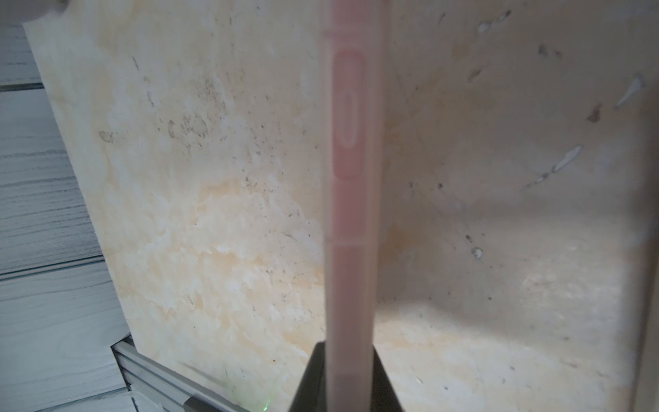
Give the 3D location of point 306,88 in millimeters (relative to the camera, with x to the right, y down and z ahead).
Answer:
(-15, -59, 113)

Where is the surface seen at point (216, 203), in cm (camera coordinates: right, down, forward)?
(-8.7, -0.9, 16.7)

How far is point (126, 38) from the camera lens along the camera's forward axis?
0.17 meters

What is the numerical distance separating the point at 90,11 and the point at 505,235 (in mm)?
313

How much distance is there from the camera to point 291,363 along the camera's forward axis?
0.17 meters

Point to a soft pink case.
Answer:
(347, 179)

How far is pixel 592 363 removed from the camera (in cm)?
8.6

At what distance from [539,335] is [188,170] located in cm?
22.2

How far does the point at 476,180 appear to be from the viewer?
90 mm

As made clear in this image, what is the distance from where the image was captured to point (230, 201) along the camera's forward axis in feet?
0.52

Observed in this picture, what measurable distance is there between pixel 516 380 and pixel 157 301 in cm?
31.9

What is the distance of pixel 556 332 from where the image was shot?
8.9 cm

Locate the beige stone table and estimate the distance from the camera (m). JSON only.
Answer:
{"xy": [214, 214], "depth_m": 0.172}

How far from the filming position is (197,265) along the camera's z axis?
0.20 m

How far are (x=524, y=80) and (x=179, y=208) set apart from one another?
0.743 feet

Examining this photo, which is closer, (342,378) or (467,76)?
(342,378)

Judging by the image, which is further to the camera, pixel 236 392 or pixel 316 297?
pixel 236 392

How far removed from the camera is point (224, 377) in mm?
225

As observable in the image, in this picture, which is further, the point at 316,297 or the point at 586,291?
the point at 316,297
